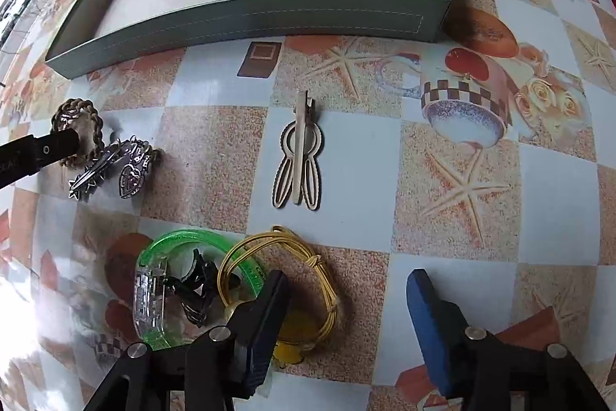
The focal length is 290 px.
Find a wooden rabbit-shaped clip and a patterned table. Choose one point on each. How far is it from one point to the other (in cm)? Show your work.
Wooden rabbit-shaped clip: pixel (299, 156), depth ≈ 13.2 cm
Patterned table: pixel (544, 213), depth ≈ 13.0 cm
Difference across the image ≈ 13.0 cm
Depth difference = 13.2 − 13.0 = 0.2 cm
Total distance = √(difference across the image² + depth difference²) = √(13.0² + 0.2²) = 13.0 cm
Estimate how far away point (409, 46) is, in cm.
14.4
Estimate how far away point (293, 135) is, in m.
0.136
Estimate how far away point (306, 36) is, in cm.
14.5
